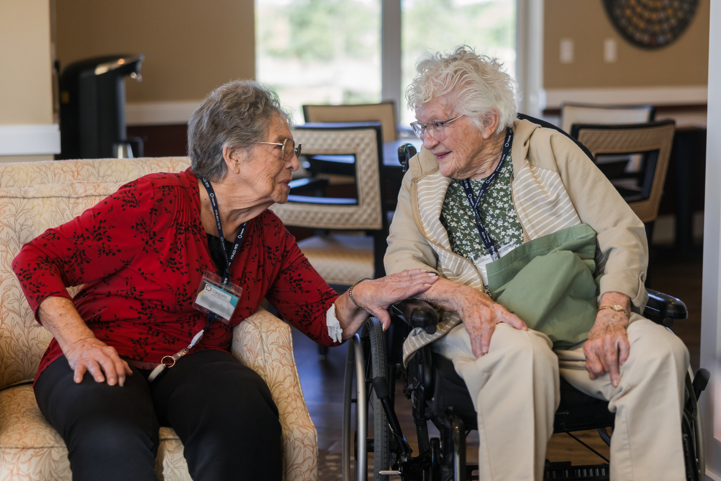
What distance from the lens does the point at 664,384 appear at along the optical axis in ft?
4.31

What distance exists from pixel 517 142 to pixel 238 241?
0.70 metres

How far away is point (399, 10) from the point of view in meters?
4.73

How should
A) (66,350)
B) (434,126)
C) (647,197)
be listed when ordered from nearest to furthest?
(66,350) < (434,126) < (647,197)

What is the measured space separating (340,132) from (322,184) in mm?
543

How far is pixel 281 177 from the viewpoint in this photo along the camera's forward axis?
160 centimetres

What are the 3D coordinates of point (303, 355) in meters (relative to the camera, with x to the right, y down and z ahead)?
(-0.25, 0.50, 3.09)

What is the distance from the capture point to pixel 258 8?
177 inches

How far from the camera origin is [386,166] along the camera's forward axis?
2.80m

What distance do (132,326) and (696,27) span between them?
4.92 meters

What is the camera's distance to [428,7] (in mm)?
4803

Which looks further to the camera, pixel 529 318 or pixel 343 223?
pixel 343 223

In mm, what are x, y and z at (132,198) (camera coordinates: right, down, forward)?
(-488, -90, 1501)

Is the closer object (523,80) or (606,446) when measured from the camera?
(606,446)

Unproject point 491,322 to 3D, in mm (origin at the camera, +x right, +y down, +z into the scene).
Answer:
(263, 164, 1418)

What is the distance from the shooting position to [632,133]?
2.93 meters

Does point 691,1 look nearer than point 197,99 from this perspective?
No

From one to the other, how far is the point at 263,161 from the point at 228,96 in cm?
16

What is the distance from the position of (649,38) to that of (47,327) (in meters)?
4.75

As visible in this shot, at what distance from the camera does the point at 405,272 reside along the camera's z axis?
1547mm

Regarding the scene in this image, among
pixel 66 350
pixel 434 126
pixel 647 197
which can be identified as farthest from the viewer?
pixel 647 197

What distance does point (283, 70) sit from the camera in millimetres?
4641

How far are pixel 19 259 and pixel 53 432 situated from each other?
36 cm
